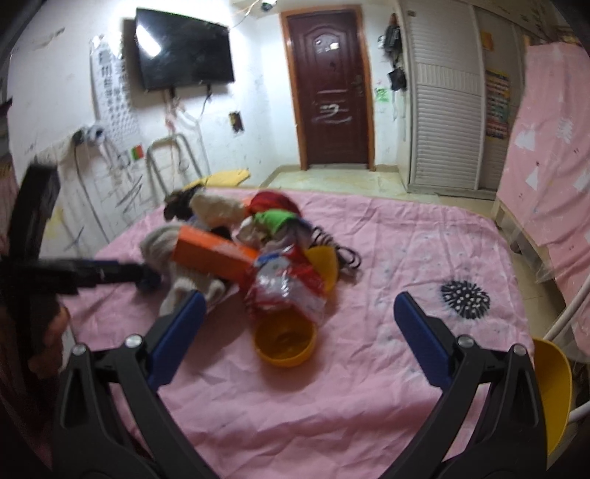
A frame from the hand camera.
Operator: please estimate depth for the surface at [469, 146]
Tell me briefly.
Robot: The depth of the surface at [469, 146] is 60.8 inches.
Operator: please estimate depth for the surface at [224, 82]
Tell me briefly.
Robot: The depth of the surface at [224, 82] is 54.7 inches.
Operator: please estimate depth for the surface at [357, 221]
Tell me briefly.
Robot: The depth of the surface at [357, 221] is 10.8 inches.
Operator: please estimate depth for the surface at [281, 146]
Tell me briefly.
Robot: The depth of the surface at [281, 146] is 105.2 inches.
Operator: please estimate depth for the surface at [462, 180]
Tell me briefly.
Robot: The depth of the surface at [462, 180] is 68.8 inches.
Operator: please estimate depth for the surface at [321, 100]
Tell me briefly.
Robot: The depth of the surface at [321, 100] is 90.2 inches.
